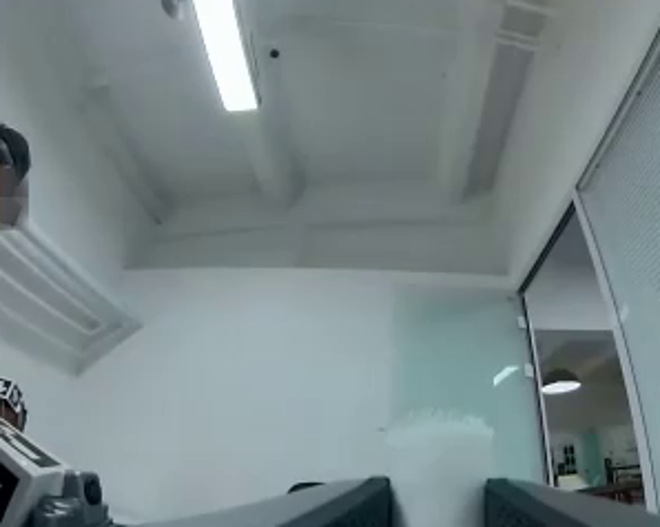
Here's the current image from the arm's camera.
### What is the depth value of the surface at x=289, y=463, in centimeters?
~164 centimeters

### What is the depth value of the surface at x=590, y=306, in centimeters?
~192 centimeters

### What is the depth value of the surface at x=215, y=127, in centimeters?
~246 centimeters

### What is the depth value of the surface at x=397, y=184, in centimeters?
~273 centimeters

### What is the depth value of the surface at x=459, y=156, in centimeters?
~225 centimeters

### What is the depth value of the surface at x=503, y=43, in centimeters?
~161 centimeters

